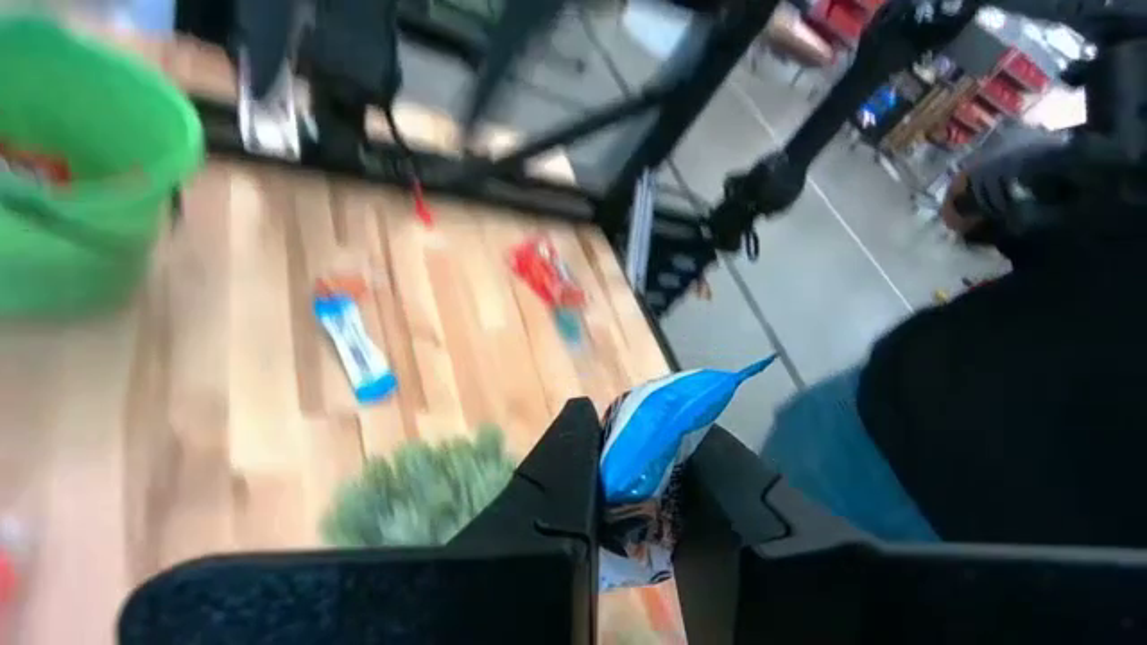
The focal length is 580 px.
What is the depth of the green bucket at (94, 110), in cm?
37.6
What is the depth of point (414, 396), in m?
0.485
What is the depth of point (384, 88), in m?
0.532
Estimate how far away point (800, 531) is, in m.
0.062
